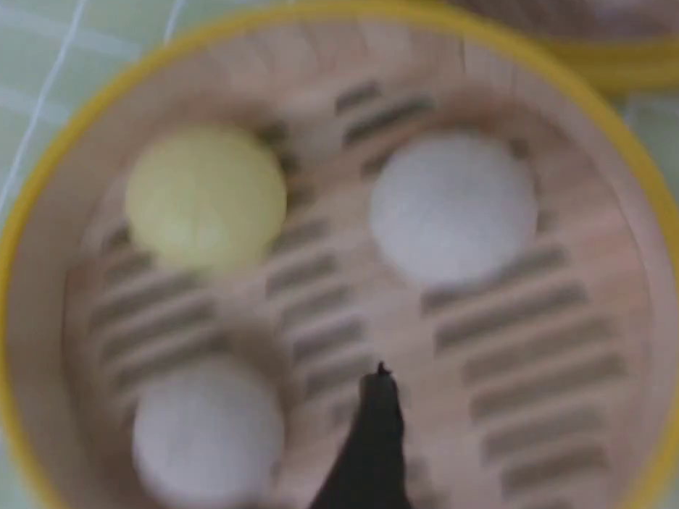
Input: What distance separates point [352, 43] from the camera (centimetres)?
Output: ~21 cm
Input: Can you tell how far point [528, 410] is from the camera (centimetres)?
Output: ~21 cm
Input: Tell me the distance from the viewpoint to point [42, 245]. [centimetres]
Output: ~24 cm
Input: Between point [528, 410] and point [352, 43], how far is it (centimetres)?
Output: ~13 cm
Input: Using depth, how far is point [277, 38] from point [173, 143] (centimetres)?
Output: ~5 cm
